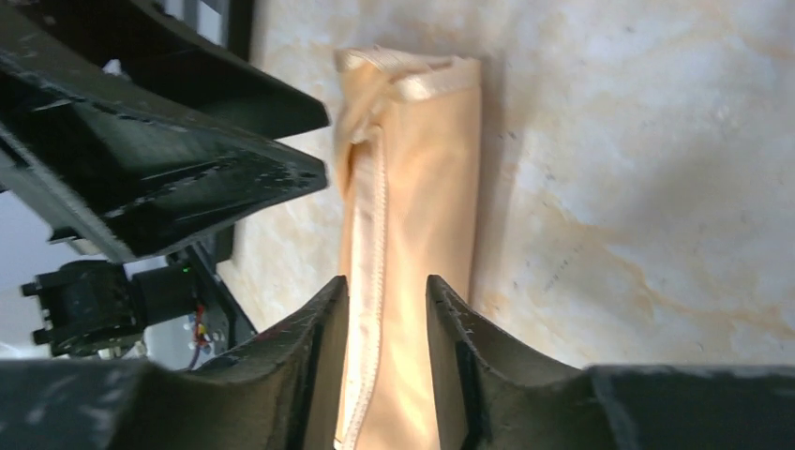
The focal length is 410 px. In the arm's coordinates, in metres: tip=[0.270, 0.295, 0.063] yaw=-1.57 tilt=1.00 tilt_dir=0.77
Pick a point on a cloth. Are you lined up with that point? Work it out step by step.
Cloth: at (407, 138)
Going straight down, the gripper lands at: (454, 262)
Gap right in the picture ≈ -0.016 m
Gap up in the picture ≈ 0.052 m
Picture right, in the arm's axes = (cos(yaw), sin(yaw)) = (cos(-1.57), sin(-1.57)) = (0.001, -1.000)
Picture up, in the arm's axes = (-sin(yaw), cos(yaw)) = (1.000, 0.001)
Move = gap right × picture right + gap up × picture up = -0.016 × (0.001, -1.000) + 0.052 × (1.000, 0.001) = (0.052, 0.016) m
Goal = tip + move = (0.270, 0.295) + (0.052, 0.016) = (0.322, 0.311) m
Length of the move = √(0.052² + 0.016²) = 0.054 m
Lined up (within 0.02 m)? 0.054 ≥ 0.02, so no
